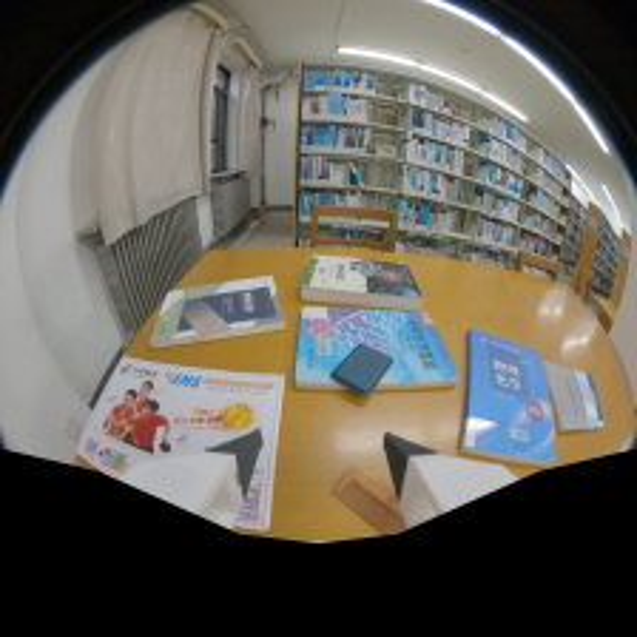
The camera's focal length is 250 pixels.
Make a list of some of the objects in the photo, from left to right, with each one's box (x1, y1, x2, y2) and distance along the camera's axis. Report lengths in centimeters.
radiator: [97, 199, 202, 338], 133.6 cm
radiator: [210, 173, 250, 242], 271.5 cm
blue book: [296, 307, 461, 390], 39.4 cm
thick white book: [301, 256, 424, 310], 53.1 cm
wooden chair: [310, 205, 398, 253], 96.8 cm

